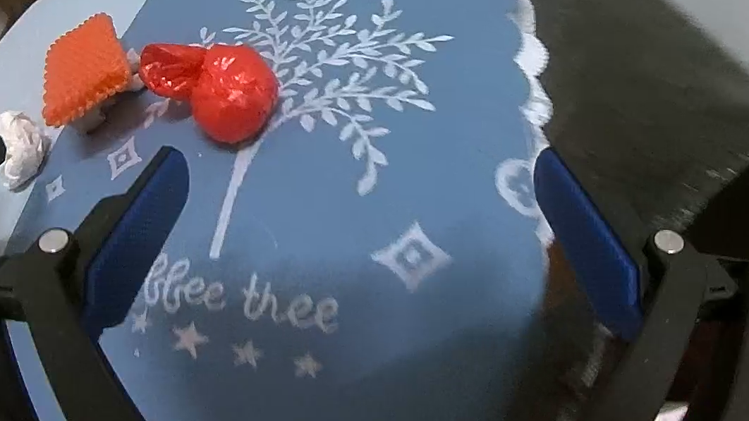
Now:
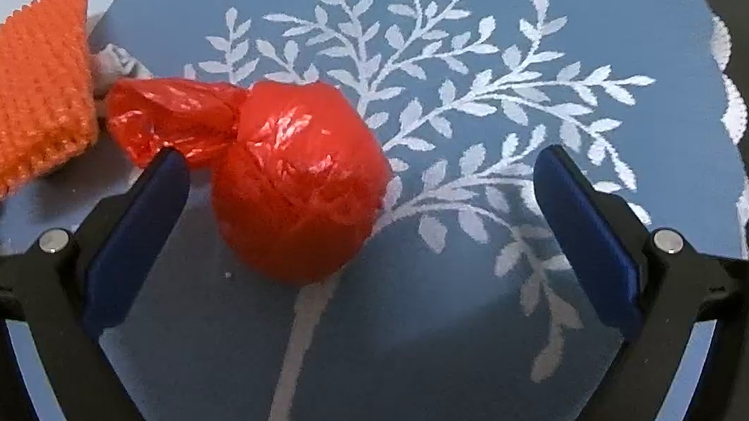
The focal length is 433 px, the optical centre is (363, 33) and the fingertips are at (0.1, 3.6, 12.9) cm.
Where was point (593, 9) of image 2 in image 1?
[426, 0]
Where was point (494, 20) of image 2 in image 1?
[355, 16]
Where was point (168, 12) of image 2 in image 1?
[164, 33]
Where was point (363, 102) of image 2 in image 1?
[275, 65]
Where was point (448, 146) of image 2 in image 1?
[319, 81]
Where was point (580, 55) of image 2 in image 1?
[405, 29]
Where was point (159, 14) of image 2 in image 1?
[158, 35]
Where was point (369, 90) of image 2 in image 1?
[279, 59]
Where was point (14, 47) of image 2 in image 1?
[66, 54]
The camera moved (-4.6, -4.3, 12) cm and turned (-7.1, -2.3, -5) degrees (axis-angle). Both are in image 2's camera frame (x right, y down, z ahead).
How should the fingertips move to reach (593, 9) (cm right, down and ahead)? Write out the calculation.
In image 1: (426, 0)
Lens distortion: too large to triangulate
Depth ≈ 17.1 cm
Right of the camera ≈ 10.1 cm
Down from the camera ≈ -1.1 cm
From the fingertips = (right, down, depth) - fingertips = (10.1, -1.1, 17.1) - (0.1, 3.6, 12.9) = (10.0, -4.7, 4.2) cm
If I closed now, would that point be between the fingertips? no
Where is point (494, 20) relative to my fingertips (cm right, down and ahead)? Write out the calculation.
In image 1: (355, 16)
Lens distortion: small
Without the rotation = (355, 16) rotated by (7.1, 2.3, 5) degrees = (376, -38)
Disparity in x = 376 - 494 = -118 px
Pixels from centre = 376 - 363 = 13 px
Depth = (focal length * move right - pixels from centre * move ahead) / disparity = (433 * (-4.6) - 13 * 12) / (-118) = (-1991.8 - 156) / (-118) = -2147.8 / (-118) = 18.2 cm
Right of the camera ≈ 5.7 cm
Down from the camera ≈ -0.6 cm
From the fingertips = (right, down, depth) - fingertips = (5.7, -0.6, 18.2) - (0.1, 3.6, 12.9) = (5.6, -4.2, 5.3) cm
If I closed now, would that point be between the fingertips? no
